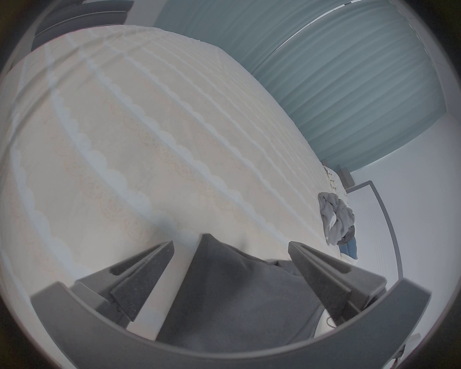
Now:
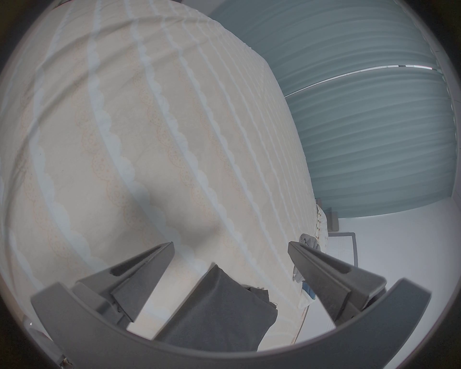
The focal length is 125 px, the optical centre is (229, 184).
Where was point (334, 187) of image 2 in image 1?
[333, 143]
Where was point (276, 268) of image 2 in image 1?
[303, 233]
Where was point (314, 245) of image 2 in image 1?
[336, 200]
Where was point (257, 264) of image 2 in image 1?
[277, 230]
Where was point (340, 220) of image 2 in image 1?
[352, 174]
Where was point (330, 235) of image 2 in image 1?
[348, 191]
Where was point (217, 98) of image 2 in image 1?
[169, 75]
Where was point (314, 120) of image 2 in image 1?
[288, 85]
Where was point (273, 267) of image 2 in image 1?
[299, 232]
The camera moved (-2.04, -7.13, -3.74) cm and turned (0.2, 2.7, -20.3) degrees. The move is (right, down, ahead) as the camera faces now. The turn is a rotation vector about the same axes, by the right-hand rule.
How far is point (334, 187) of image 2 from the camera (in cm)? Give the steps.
Match in image 1: (333, 143)
Lens distortion: too large to triangulate
Estimated depth: about 125.1 cm
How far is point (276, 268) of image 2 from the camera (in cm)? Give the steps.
Match in image 1: (303, 233)
Lens distortion: too large to triangulate
Estimated depth: about 30.5 cm
